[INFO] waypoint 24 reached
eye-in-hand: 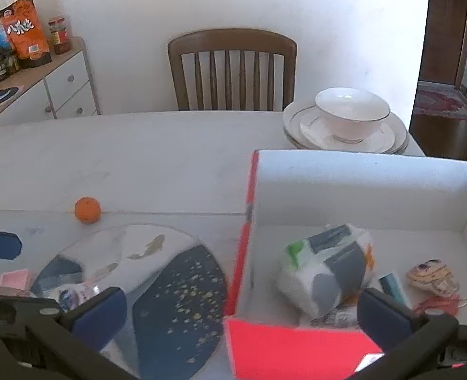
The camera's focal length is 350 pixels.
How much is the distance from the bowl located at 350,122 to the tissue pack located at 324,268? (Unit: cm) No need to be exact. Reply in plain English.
My estimate is 23 centimeters.
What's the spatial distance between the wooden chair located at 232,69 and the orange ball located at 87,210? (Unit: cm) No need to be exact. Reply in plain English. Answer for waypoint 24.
They're about 89 centimeters apart.
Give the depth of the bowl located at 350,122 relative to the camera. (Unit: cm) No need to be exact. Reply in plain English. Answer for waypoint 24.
The camera is 45 centimeters from the bowl located at 350,122.
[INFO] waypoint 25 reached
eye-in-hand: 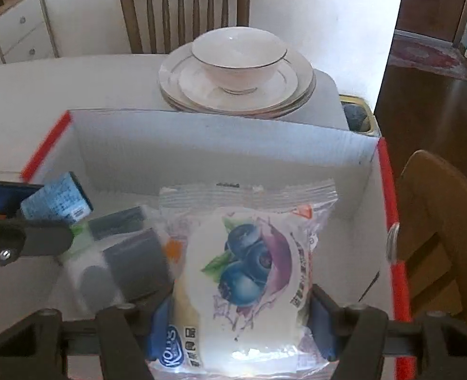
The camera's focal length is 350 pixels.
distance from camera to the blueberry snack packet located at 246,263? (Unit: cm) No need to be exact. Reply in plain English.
The blueberry snack packet located at 246,263 sits about 11 centimeters away.
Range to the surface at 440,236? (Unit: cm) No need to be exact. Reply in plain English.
I'd say 35 centimeters.
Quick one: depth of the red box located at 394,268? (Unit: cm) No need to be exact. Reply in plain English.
It's about 18 centimeters away.
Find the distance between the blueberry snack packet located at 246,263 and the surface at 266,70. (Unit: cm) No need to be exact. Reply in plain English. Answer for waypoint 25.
30 centimeters
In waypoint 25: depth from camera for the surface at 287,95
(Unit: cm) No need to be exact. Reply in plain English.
About 40 centimeters from the camera.
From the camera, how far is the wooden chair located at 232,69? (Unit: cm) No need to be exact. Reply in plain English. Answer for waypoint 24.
Depth: 118 centimeters.
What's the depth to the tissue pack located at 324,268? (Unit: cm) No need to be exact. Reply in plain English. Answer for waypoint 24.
Roughly 30 centimeters from the viewpoint.
